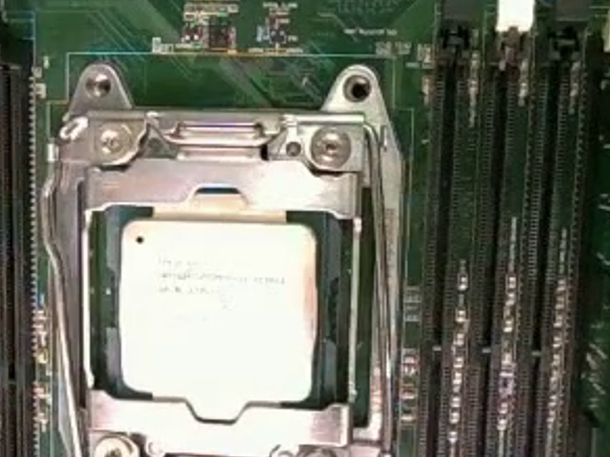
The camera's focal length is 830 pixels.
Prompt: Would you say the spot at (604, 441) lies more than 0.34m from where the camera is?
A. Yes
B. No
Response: B.

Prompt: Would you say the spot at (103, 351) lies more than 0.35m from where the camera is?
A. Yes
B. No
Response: B.

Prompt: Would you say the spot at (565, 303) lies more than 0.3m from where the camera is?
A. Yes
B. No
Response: B.

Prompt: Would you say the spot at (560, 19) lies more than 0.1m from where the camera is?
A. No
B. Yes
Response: B.

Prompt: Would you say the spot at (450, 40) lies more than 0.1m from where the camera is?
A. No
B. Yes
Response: B.

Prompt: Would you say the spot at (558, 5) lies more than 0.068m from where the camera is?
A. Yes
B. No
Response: A.

